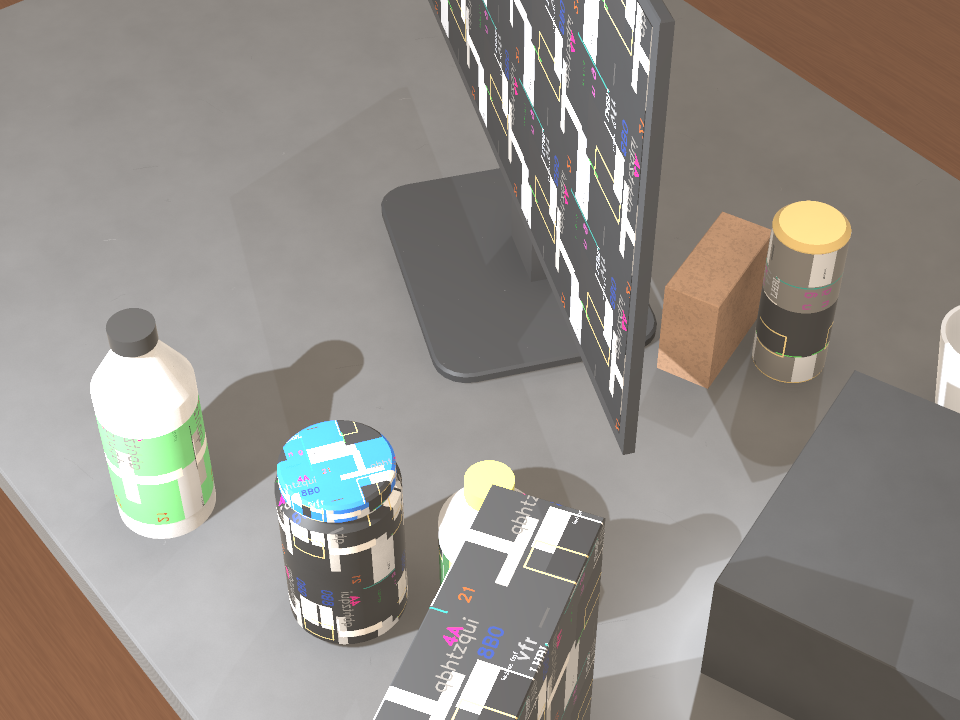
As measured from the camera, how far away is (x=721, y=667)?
1055mm

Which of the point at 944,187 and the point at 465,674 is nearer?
the point at 465,674

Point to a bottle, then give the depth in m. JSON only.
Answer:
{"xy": [152, 430], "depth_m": 1.070}

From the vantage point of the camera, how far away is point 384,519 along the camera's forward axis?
101.1cm

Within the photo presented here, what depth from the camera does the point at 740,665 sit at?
1042 millimetres

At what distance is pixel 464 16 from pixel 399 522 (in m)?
0.45

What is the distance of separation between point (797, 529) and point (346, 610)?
27.8 cm

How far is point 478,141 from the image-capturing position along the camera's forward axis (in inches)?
56.52

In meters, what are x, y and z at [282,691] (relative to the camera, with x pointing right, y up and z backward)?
(-0.122, -0.205, -1.063)

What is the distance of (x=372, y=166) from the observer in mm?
1414

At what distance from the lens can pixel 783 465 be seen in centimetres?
118.9

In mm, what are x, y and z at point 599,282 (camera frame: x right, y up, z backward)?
(74, 48, -1065)

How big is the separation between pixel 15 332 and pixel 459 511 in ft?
1.43

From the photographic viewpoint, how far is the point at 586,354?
113.3 centimetres

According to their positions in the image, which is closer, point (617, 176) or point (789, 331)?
point (617, 176)

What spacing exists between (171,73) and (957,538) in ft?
2.67

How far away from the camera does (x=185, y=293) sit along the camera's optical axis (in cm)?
131.0

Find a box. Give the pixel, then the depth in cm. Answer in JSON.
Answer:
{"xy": [713, 300], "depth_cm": 118.3}
